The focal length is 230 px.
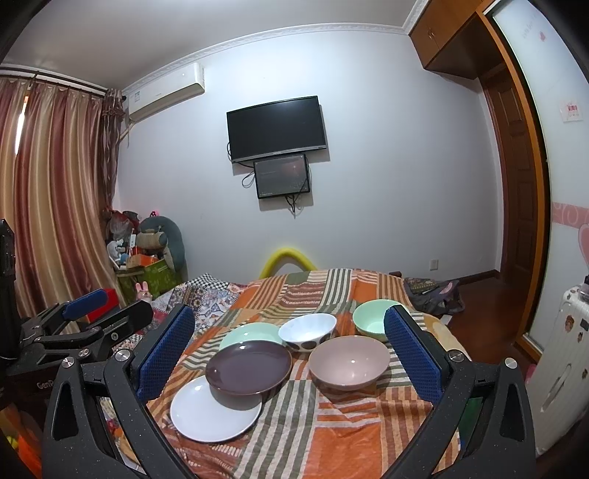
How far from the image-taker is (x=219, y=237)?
1.811 meters

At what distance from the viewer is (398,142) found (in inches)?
58.70

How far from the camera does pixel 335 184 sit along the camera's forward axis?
1621 millimetres

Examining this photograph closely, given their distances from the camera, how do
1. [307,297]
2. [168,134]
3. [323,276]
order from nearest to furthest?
[307,297] → [323,276] → [168,134]

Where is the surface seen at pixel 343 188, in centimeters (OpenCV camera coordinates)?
(41.1, -42.4, 162.0)

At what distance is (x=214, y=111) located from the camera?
1.596 metres

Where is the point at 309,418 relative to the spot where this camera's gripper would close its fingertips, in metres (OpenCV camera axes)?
(0.035, 0.261, 0.179)

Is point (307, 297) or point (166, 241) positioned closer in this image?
point (307, 297)

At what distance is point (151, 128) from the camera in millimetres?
1683

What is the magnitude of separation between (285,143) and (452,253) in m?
1.675

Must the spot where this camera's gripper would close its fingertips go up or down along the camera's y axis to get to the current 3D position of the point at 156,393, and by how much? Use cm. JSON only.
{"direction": "down", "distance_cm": 2.6}

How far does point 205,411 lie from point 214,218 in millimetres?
1602

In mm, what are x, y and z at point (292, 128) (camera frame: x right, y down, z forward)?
(34, -845, 1504)

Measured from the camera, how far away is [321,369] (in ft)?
1.300

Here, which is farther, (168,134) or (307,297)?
(168,134)

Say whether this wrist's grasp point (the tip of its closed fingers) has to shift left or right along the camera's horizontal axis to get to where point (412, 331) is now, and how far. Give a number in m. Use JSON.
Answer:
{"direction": "right", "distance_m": 0.057}

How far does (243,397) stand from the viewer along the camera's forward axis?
0.376 metres

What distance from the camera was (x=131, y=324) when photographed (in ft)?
0.377

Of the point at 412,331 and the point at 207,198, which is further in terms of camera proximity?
the point at 207,198

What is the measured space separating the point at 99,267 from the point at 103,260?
0.076 m

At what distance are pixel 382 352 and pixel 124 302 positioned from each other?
1.899 meters

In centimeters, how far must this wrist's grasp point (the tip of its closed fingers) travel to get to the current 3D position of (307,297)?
75.4

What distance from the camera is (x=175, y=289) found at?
110.0 cm

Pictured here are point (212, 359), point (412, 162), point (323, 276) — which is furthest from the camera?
point (412, 162)

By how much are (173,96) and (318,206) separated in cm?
163.7

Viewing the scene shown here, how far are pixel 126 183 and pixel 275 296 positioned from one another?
1987 millimetres

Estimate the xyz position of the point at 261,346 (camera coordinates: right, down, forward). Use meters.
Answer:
(-0.063, 0.238, 0.499)
